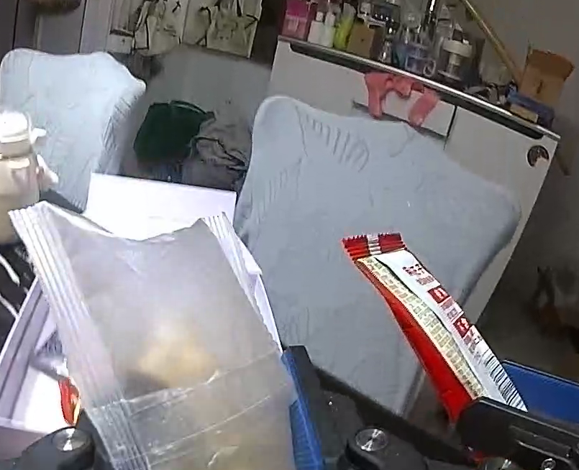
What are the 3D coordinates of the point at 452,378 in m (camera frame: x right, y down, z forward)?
(0.059, 0.050, 0.144)

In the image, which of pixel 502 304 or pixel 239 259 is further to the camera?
pixel 502 304

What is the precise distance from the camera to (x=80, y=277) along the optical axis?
8.1cm

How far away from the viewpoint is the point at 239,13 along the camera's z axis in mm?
2411

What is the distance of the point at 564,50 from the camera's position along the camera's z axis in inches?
59.64

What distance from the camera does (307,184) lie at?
0.697 m

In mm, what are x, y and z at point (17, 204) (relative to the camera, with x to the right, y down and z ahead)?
(-315, -37, 445)

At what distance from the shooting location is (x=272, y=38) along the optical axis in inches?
101.04

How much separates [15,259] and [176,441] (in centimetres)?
47.5

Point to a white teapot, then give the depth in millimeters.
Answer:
(1, 180), 419 millimeters

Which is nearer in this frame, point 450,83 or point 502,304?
point 450,83

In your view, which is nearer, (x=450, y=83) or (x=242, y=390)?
(x=242, y=390)

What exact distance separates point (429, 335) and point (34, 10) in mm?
2817

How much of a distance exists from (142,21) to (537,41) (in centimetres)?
180.8

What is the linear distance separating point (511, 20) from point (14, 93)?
186.1 cm

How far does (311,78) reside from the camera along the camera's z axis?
1.695m

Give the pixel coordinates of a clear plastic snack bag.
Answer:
(166,329)

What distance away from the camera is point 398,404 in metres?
0.623

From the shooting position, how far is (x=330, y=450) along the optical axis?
0.080 m

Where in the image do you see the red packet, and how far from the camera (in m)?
(426, 315), 0.156 m

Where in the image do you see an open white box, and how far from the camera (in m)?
(22, 388), 0.299 m
